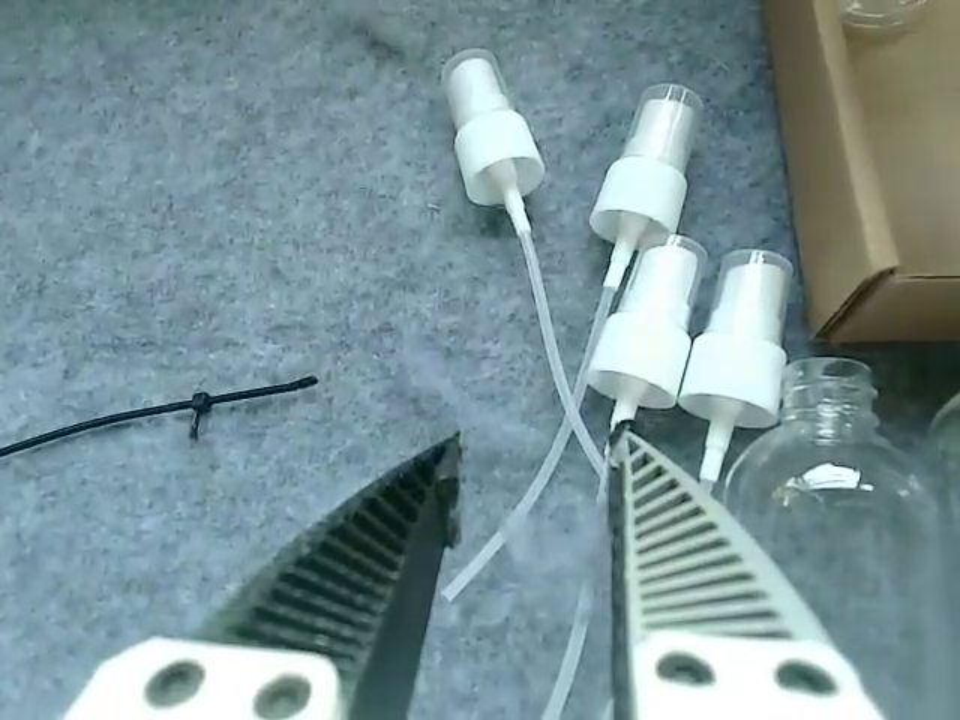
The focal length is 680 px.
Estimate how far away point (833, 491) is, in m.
0.163
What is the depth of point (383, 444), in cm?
18.3
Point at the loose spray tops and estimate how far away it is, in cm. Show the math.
Pixel: (660, 321)
Endpoints: (625, 404), (680, 238)
Span in the image = √((680 − 625)² + (404 − 238)²) = 175 px
Physical span ≈ 4.6 cm
Distance = focal length × physical span / span in the image = 680 × 4.6 / 175 = 17.9 cm
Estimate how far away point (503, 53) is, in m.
0.218
